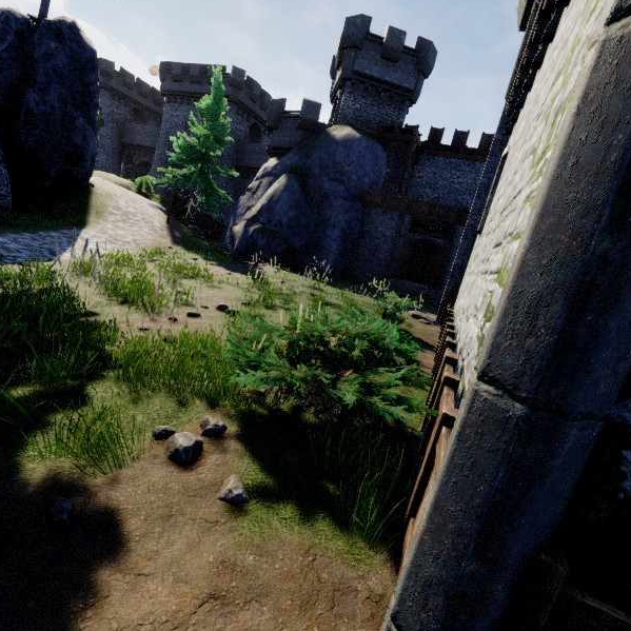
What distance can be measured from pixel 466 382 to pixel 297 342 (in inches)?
74.4

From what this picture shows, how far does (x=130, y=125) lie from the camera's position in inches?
1804

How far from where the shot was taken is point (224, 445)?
3.42 metres

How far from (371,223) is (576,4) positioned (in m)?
17.2

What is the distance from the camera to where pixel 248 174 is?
39005mm

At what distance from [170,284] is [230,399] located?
6.50 metres

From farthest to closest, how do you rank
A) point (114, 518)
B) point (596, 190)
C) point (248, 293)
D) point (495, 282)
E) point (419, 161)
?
point (419, 161)
point (248, 293)
point (495, 282)
point (114, 518)
point (596, 190)

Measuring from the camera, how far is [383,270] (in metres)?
21.9

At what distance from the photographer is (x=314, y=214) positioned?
21.5 meters

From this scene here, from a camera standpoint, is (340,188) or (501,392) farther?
(340,188)

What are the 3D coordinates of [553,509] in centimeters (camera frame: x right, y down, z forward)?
(95, 78, 136)

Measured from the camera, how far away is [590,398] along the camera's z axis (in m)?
1.22

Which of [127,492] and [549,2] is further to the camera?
[549,2]

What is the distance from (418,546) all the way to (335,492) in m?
1.47

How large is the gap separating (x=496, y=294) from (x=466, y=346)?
1.65m

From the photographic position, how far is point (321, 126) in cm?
2476

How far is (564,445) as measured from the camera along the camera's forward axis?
124cm

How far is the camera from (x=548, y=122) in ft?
12.4

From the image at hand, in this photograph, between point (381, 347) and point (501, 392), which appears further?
point (381, 347)

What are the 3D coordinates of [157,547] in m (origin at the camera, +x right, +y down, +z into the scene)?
(-1.05, 1.54, 2.25)

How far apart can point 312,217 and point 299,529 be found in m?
20.4

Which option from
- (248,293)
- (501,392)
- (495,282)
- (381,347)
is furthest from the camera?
(248,293)

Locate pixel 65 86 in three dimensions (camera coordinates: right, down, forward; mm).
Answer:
(-11181, -10255, 14998)
